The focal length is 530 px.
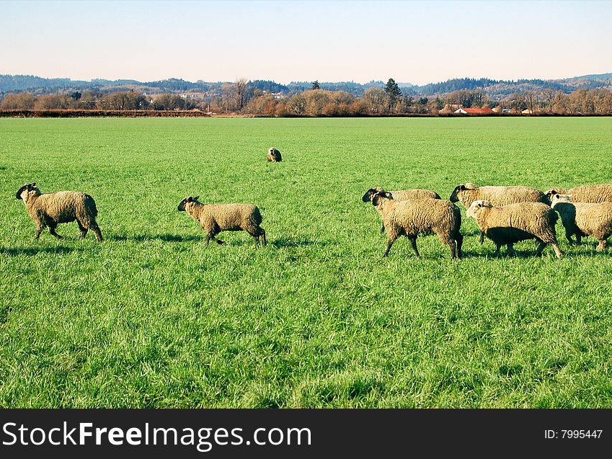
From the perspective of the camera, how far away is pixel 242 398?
5.61m

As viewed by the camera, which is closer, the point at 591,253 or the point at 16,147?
the point at 591,253

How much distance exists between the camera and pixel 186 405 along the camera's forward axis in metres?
5.58

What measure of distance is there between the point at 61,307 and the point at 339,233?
729cm

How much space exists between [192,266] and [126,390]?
4.71m

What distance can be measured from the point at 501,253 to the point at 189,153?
31659 mm

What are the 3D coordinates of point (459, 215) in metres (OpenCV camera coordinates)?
(3.13, -0.28, 10.78)

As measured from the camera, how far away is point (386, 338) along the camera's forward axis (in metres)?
7.10

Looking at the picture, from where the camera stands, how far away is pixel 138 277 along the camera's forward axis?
31.8 feet

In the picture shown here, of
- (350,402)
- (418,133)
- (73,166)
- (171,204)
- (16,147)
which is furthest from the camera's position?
(418,133)

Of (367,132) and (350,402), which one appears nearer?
(350,402)

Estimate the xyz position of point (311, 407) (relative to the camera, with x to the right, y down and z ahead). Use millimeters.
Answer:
(60, 1862, 5524)

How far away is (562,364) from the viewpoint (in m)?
6.46

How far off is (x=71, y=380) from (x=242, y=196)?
47.6 ft

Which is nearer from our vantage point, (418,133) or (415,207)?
(415,207)

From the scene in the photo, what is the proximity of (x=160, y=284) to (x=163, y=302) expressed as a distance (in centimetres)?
95

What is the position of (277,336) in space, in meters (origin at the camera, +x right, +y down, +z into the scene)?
(-0.39, 1.46, 7.17)

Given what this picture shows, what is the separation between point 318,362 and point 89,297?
444 centimetres

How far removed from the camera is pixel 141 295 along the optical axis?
8850 mm

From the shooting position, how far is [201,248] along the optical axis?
1180 centimetres

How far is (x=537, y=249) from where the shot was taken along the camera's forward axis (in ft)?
37.2

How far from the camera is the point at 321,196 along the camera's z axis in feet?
66.2

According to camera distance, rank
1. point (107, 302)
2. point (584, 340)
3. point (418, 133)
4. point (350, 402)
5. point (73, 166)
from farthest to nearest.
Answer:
point (418, 133) > point (73, 166) > point (107, 302) > point (584, 340) > point (350, 402)
